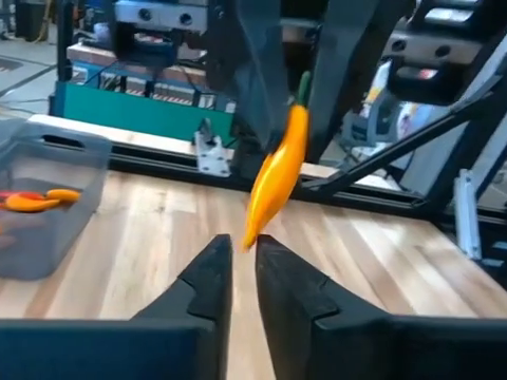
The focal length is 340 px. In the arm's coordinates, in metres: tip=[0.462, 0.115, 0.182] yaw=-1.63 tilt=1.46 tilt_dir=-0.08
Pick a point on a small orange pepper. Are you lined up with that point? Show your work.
Small orange pepper: pixel (275, 173)
Spot straight below the gripper: (247, 252)
Gap right in the picture ≈ 0.005 m
Gap up in the picture ≈ 0.008 m
Picture right, in the arm's axes = (cos(yaw), sin(yaw)) = (cos(-1.63), sin(-1.63)) = (-0.059, -0.998)
Picture up, in the arm's axes = (-sin(yaw), cos(yaw)) = (0.998, -0.059)
Move = gap right × picture right + gap up × picture up = 0.005 × (-0.059, -0.998) + 0.008 × (0.998, -0.059) = (0.008, -0.005) m
New position = tip + move = (0.462, 0.115) + (0.008, -0.005) = (0.470, 0.110) m
Length of the move = √(0.008² + (-0.005)²) = 0.009 m
Lined up (within 0.02 m)? 0.009 < 0.02, so yes
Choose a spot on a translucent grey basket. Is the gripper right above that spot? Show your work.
Translucent grey basket: pixel (34, 228)
Spot straight below the gripper: (247, 252)
Gap right in the picture ≈ -0.150 m
Gap up in the picture ≈ 0.165 m
Picture right, in the arm's axes = (cos(yaw), sin(yaw)) = (cos(-1.63), sin(-1.63)) = (-0.059, -0.998)
Picture up, in the arm's axes = (-sin(yaw), cos(yaw)) = (0.998, -0.059)
Move = gap right × picture right + gap up × picture up = -0.150 × (-0.059, -0.998) + 0.165 × (0.998, -0.059) = (0.174, 0.140) m
New position = tip + move = (0.462, 0.115) + (0.174, 0.140) = (0.636, 0.255) m
Length of the move = √(0.174² + 0.140²) = 0.223 m
Lined up (within 0.02 m)? 0.223 ≥ 0.02, so no
